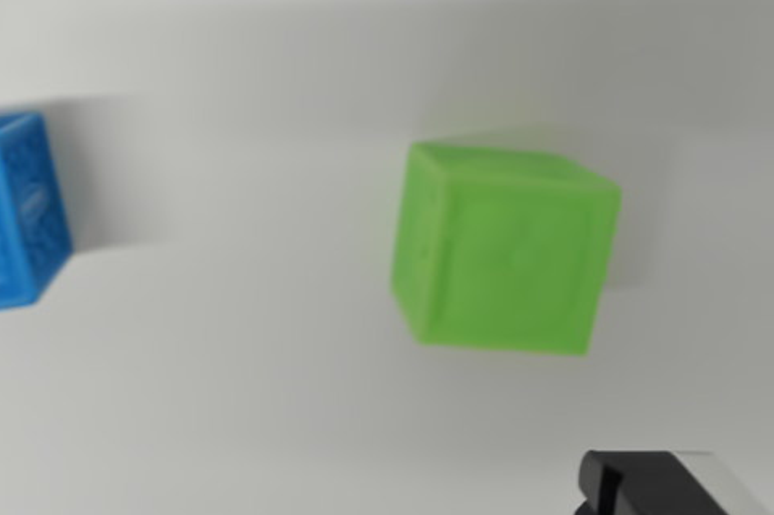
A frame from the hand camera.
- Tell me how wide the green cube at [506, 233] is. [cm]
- Maybe 7.0 cm.
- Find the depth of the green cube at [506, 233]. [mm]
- Maybe 244 mm.
